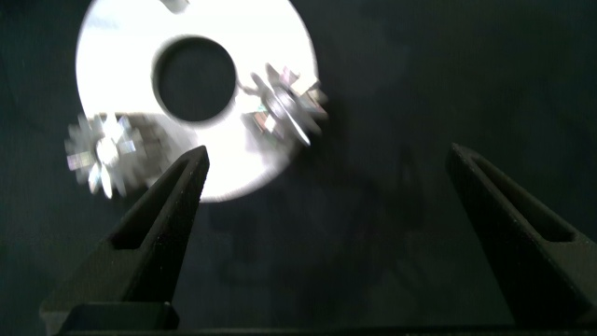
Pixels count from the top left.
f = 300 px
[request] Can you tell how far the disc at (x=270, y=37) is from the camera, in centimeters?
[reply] ~16.9 centimeters
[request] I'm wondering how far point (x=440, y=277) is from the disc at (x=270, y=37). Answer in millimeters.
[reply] ~182 millimeters
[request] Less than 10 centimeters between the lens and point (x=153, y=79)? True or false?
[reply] False
